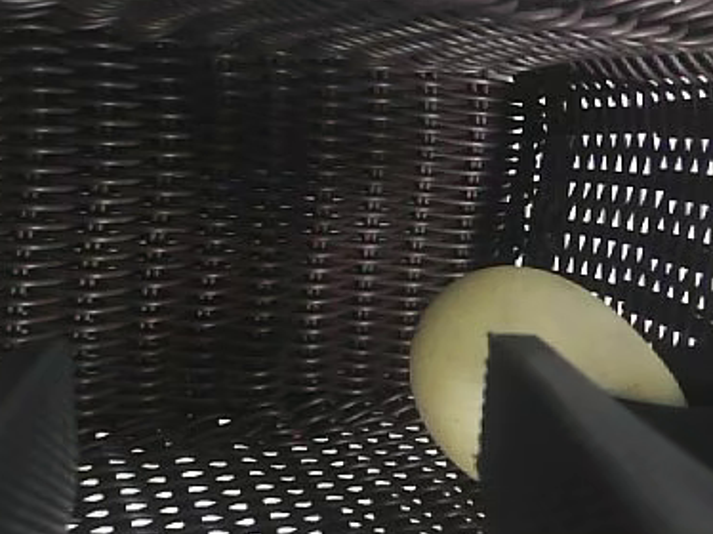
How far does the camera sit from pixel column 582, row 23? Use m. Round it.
about 0.26 meters

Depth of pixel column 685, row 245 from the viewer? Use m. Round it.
about 0.36 meters

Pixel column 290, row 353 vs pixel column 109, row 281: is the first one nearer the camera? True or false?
false

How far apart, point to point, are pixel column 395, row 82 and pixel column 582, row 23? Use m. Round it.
about 0.10 meters

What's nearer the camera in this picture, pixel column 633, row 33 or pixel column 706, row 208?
pixel column 633, row 33

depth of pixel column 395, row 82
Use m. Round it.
about 0.35 meters

